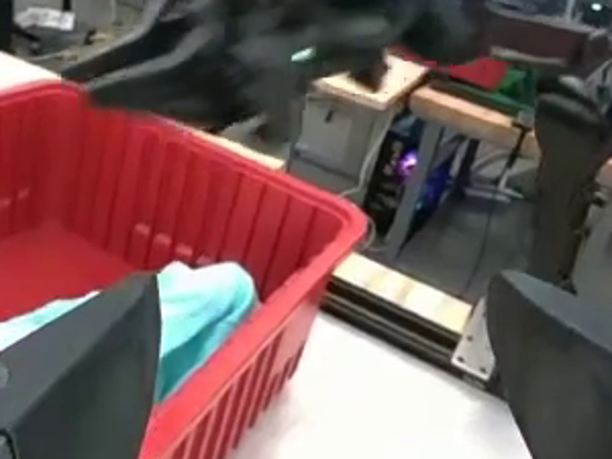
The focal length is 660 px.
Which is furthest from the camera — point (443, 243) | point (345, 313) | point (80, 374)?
point (443, 243)

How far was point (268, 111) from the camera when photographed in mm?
365

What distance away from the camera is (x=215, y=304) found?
505mm

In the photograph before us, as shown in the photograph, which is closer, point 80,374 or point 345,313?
point 80,374

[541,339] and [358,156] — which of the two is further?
[358,156]

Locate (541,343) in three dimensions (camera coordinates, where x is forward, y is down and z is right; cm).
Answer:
(9.2, 1.5, 3.2)

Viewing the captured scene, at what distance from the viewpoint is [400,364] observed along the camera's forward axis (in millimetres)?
869

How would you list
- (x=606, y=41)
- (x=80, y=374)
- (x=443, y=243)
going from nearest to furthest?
(x=80, y=374) → (x=606, y=41) → (x=443, y=243)

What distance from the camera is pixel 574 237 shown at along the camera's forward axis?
0.70 m

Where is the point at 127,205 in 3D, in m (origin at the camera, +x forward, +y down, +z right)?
(0.805, -0.031, -0.221)

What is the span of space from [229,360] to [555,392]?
1.266 feet

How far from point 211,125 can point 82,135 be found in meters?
0.47

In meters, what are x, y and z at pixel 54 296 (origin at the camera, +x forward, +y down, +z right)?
(0.729, 0.075, -0.283)

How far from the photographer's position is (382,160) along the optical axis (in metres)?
3.05

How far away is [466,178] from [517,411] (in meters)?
3.14

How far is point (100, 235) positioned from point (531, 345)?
79.3 cm

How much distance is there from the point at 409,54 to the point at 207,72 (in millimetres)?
157

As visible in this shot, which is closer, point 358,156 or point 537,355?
point 537,355

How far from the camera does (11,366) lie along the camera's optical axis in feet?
0.24

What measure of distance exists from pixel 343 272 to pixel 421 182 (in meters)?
1.67

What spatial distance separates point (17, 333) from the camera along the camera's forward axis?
53.8cm

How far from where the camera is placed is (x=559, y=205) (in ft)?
2.23

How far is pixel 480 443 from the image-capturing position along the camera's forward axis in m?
0.78
